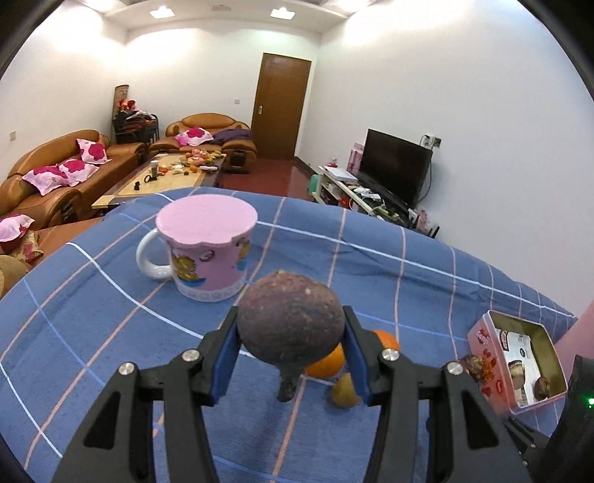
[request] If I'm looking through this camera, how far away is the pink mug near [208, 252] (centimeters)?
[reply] The camera is 18.5 centimeters from the pink mug near [208, 252].
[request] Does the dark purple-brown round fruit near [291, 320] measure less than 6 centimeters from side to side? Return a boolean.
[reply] true
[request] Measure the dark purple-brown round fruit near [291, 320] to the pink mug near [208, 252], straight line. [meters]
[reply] The distance is about 0.123 meters.
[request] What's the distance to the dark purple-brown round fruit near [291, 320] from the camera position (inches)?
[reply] Close to 3.5 inches.
